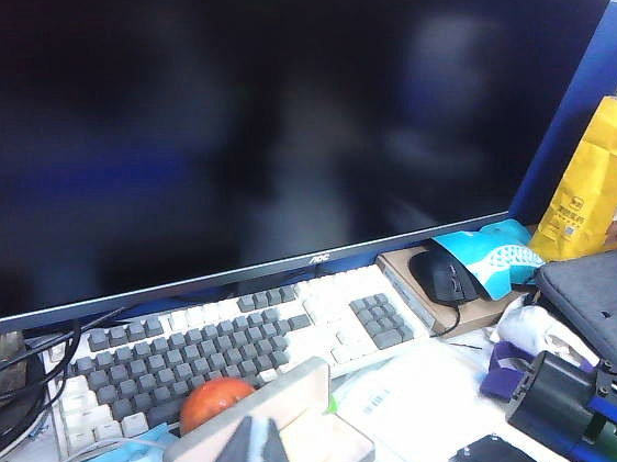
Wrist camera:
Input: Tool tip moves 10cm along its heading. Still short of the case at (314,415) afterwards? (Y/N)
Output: Y
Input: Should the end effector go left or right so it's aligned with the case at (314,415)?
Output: Easy: right.
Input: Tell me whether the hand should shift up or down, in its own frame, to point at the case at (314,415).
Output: It's down in the gripper's frame.
